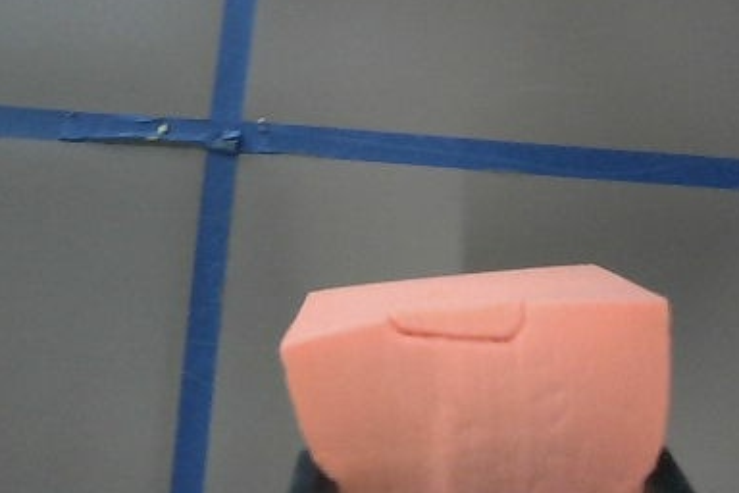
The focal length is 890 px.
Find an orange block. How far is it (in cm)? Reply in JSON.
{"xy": [482, 413], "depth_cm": 13.5}
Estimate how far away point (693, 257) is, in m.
0.276
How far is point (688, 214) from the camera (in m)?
0.278
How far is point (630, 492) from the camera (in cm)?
13.7
